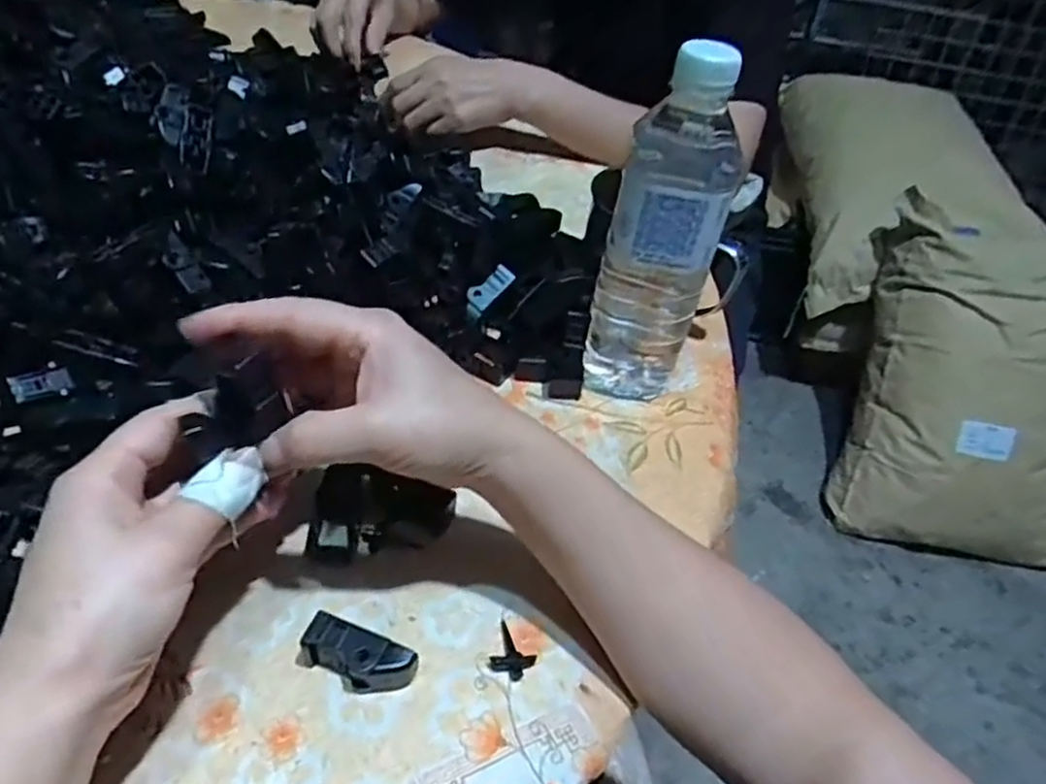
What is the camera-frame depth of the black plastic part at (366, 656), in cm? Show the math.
Opposite edges: (304, 632), (410, 683)
True size across the line of sight ≈ 5.2 cm
Apparent size = √((410 - 304)² + (683 - 632)²) = 118 px
Focal length ≈ 730 px
Distance from the camera = focal length · true size / apparent size = 730 · 5.2 / 118 = 32.2 cm
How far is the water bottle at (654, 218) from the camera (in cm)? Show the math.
Opposite edges: (721, 41), (615, 396)
True size across the line of sight ≈ 21.6 cm
Apparent size = √((721 - 615)² + (396 - 41)²) = 370 px
Distance from the camera = focal length · true size / apparent size = 730 · 21.6 / 370 = 42.6 cm
